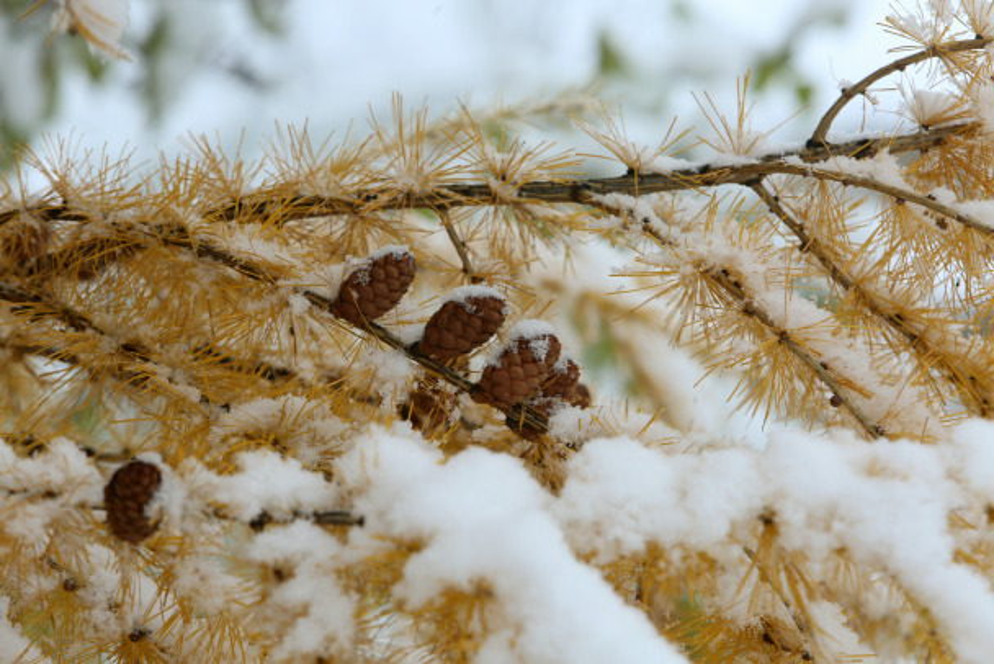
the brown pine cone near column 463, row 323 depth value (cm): 31.4
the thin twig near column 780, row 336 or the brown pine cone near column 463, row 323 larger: thin twig
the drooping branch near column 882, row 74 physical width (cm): 0.3
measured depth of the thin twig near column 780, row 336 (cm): 32.9
